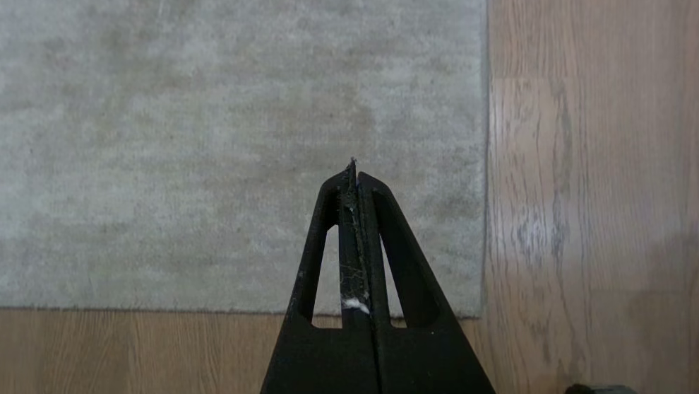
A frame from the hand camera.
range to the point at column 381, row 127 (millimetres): 649
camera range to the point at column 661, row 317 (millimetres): 649
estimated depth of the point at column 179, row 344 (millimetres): 612
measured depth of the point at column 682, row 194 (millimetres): 669
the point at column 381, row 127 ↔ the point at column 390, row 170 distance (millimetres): 62
